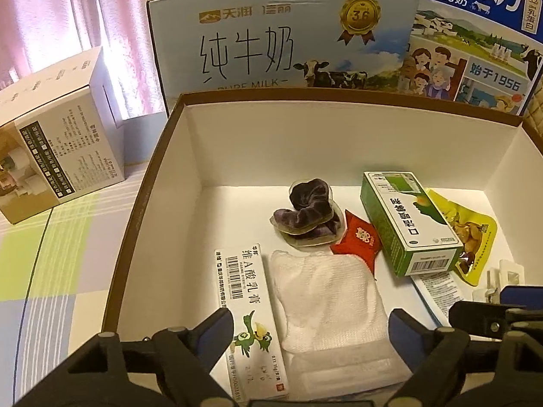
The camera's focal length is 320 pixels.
Input: The yellow snack pouch located at (471, 233) would fall on which page of a book spread, left or right, if the image is printed mirrored?
Output: Left.
Input: If the robot shifts sideways to the camera's right, does it go away from or toward the brown-rimmed white box located at (140, 203)?
Output: Away from.
Input: Should I advise someone starting from the red packet located at (359, 238) to search to the right in the image for the yellow snack pouch located at (471, 233)?
Output: Yes.
